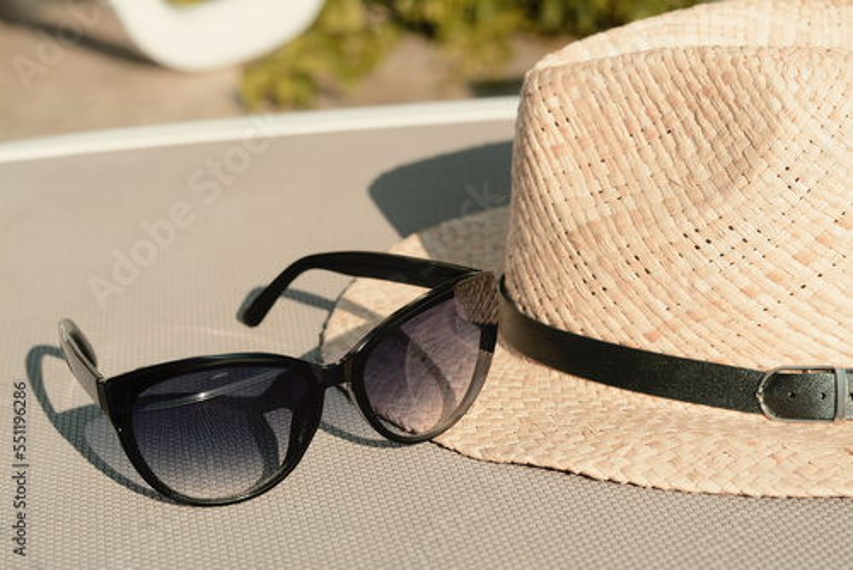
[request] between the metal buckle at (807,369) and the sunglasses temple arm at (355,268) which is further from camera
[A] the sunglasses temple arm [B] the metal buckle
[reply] A
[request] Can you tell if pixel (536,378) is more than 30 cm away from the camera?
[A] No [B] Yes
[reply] B
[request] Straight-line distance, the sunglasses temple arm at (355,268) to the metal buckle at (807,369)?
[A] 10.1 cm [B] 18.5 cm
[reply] B
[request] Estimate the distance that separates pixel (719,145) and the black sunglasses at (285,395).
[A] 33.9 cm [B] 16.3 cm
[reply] B
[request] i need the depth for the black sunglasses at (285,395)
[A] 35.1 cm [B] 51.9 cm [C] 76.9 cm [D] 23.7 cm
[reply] B
